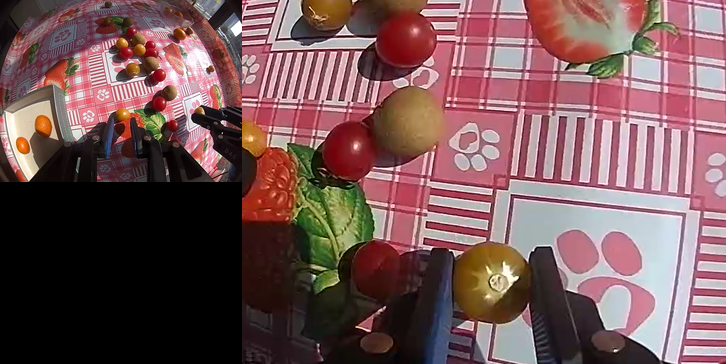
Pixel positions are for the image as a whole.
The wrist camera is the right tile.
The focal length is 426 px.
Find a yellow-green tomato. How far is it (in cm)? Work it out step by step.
Location: (491, 281)
Edge pixels: (489, 323), (494, 242)
Span in the image = sqrt((494 - 489)**2 + (323 - 242)**2) = 81 px
True span ~ 2.3 cm
Distance from the camera = focal length * true span / span in the image = 426 * 2.3 / 81 = 12.1 cm
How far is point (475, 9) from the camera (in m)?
0.174
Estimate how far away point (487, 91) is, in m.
0.166
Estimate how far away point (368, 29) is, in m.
0.183
